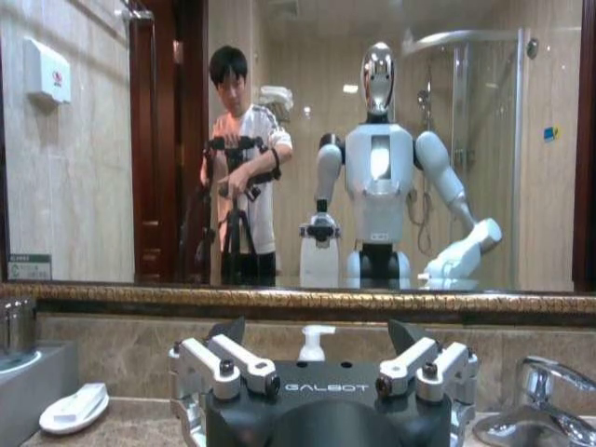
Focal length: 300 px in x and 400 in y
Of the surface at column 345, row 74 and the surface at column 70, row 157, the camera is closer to the surface at column 70, row 157.
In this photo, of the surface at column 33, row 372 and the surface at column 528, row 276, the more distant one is the surface at column 528, row 276.
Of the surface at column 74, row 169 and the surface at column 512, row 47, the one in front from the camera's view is the surface at column 74, row 169.
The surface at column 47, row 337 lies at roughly 58.7 cm from the camera.
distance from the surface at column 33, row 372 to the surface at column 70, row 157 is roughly 55.6 cm
